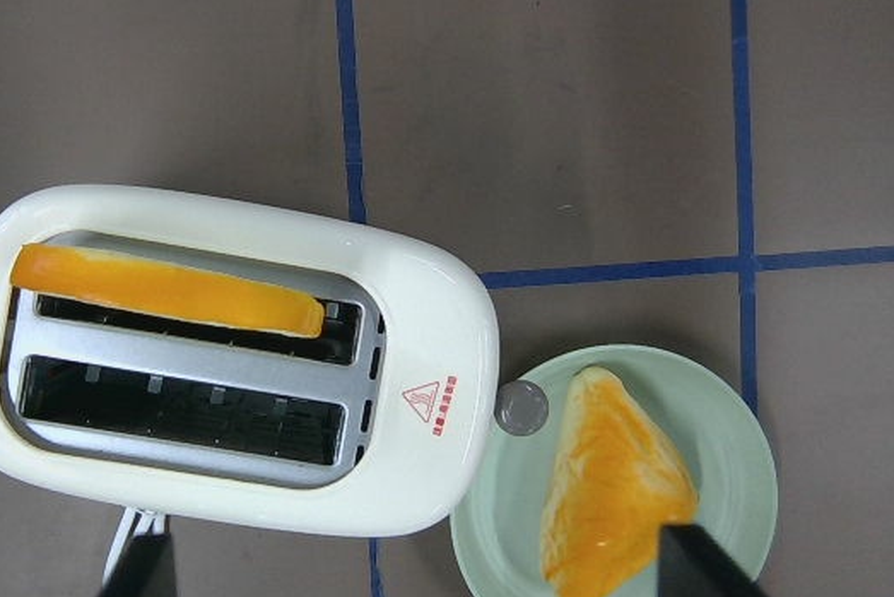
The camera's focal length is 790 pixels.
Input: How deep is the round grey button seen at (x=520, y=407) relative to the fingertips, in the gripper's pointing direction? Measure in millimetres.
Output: 185 mm
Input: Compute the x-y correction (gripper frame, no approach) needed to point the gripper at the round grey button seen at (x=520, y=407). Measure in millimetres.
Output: 61 mm right, then 24 mm down
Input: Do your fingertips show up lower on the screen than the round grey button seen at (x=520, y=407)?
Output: yes
